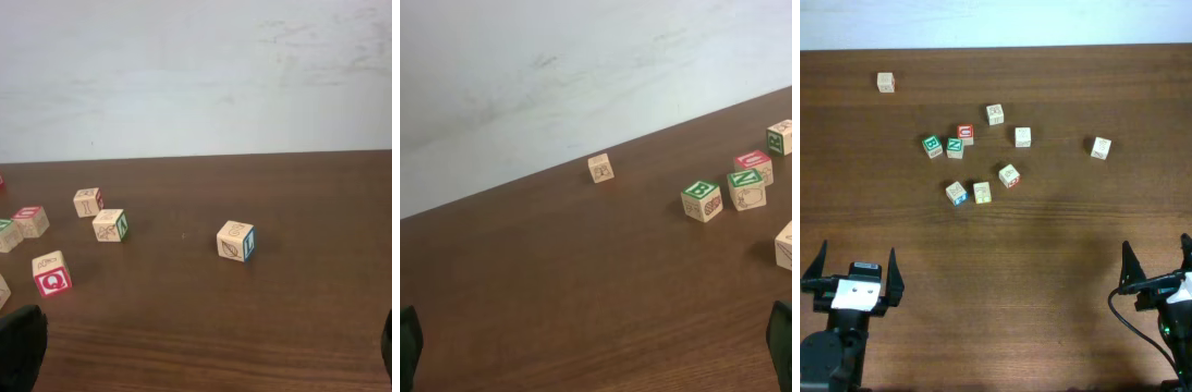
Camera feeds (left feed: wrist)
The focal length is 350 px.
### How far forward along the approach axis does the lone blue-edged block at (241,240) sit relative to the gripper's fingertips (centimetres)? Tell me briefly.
Something like 24.0 cm.

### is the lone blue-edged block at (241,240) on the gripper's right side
yes

